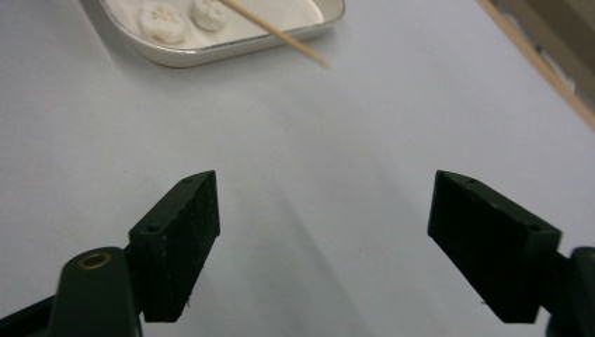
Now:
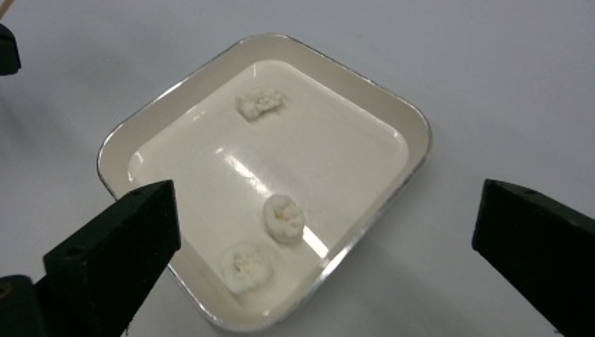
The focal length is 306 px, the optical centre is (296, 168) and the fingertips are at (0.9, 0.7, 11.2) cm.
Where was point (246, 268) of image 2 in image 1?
[162, 21]
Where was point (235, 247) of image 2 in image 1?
[161, 2]
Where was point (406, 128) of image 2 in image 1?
[324, 3]
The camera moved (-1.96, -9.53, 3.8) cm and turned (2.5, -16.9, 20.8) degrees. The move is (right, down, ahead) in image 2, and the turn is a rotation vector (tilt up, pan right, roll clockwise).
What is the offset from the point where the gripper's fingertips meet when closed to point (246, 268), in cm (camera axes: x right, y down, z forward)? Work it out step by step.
Same point in image 1: (162, 21)
Lens distortion: small
Corrected for the turn = (162, 21) rotated by (-2.5, 16.9, -20.8) degrees = (224, 85)
Parallax in y = 85 − 268 = -183 px
Pixels from centre = 85 − 168 = -83 px
Depth = (focal length × move down − pixels from centre × move ahead) / parallax = (306 × (-9.53) − (-83) × 3.8) / (-183) = (-2916.18 − (-315.4)) / (-183) = -2600.78 / (-183) = 14.2 cm
Right of the camera = (x − centre x) × depth / focal length = (246 − 296) × 14.2 / 306 = -2.3 cm
Down from the camera = (y − centre y) × depth / focal length = (268 − 168) × 14.2 / 306 = 4.6 cm
From the fingertips = (right, down, depth) − fingertips = (-2.3, 4.6, 14.2) − (0.9, 0.7, 11.2) = (-3.2, 3.9, 3.0) cm
If I closed now, would that point be between the fingertips? no
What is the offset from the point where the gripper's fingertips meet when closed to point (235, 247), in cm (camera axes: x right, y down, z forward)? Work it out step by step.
Same point in image 1: (161, 2)
Lens distortion: small
Corrected for the turn = (161, 2) rotated by (-2.5, 16.9, -20.8) degrees = (218, 70)
Parallax in y = 70 − 247 = -177 px
Pixels from centre = 70 − 168 = -98 px
Depth = (focal length × move down − pixels from centre × move ahead) / parallax = (306 × (-9.53) − (-98) × 3.8) / (-177) = (-2916.18 − (-372.4)) / (-177) = -2543.78 / (-177) = 14.4 cm
Right of the camera = (x − centre x) × depth / focal length = (235 − 296) × 14.4 / 306 = -2.9 cm
Down from the camera = (y − centre y) × depth / focal length = (247 − 168) × 14.4 / 306 = 3.7 cm
From the fingertips = (right, down, depth) − fingertips = (-2.9, 3.7, 14.4) − (0.9, 0.7, 11.2) = (-3.8, 3.0, 3.2) cm
If I closed now, would that point be between the fingertips? no
